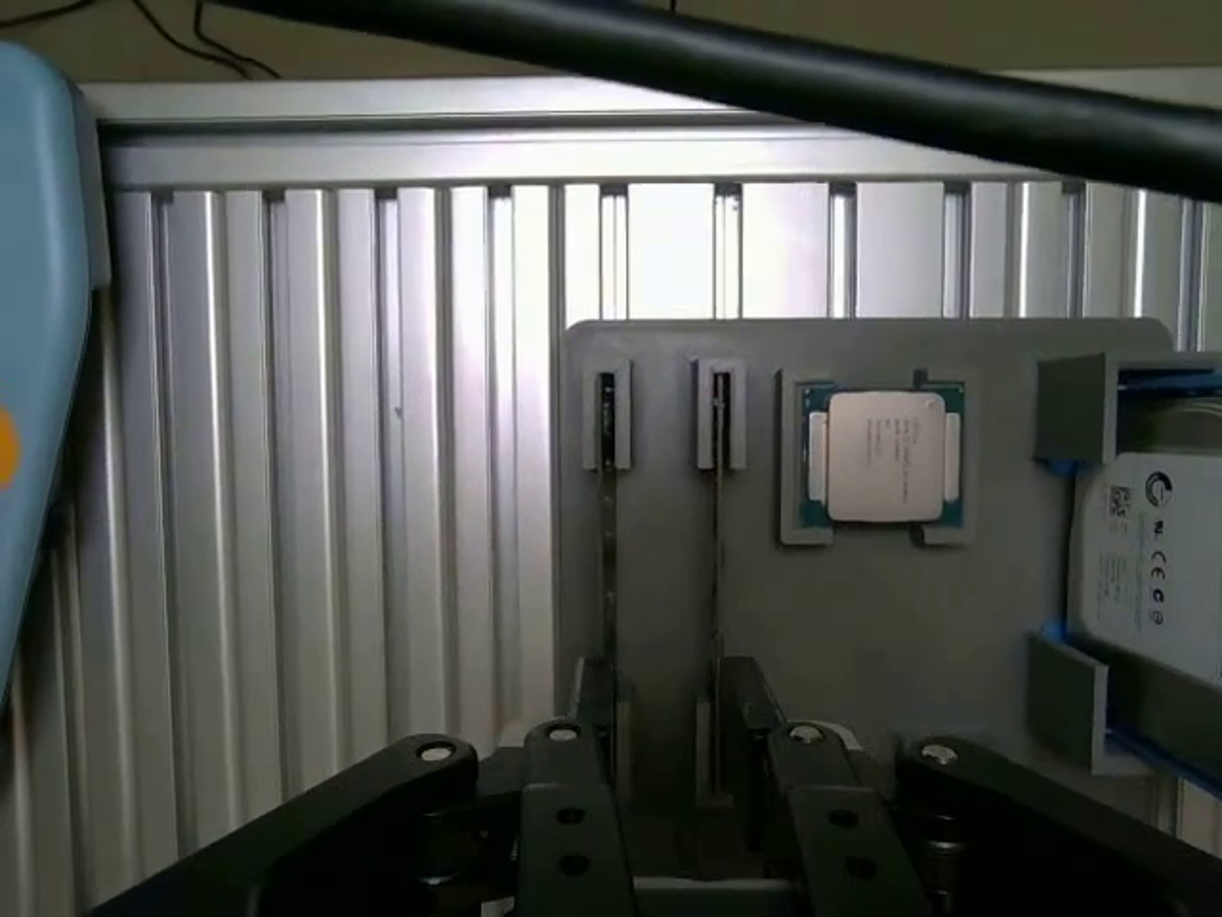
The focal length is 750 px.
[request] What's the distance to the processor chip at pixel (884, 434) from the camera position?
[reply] 24.1 cm
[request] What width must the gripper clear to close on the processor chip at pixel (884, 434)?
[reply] 3.8 cm
